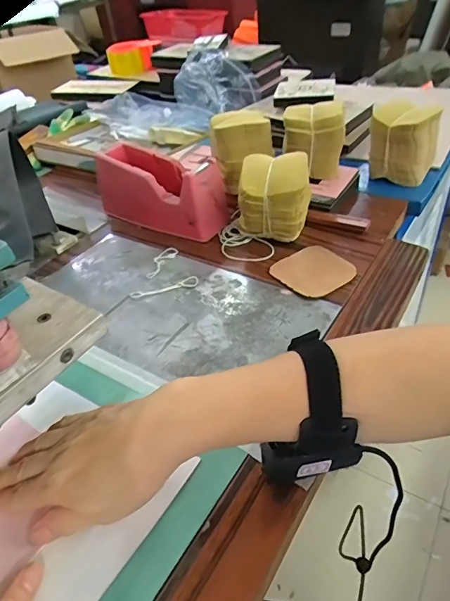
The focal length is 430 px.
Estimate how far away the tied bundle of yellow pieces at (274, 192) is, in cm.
54.8
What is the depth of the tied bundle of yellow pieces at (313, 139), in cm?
62.3
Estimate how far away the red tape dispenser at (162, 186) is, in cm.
61.8
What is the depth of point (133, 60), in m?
1.108
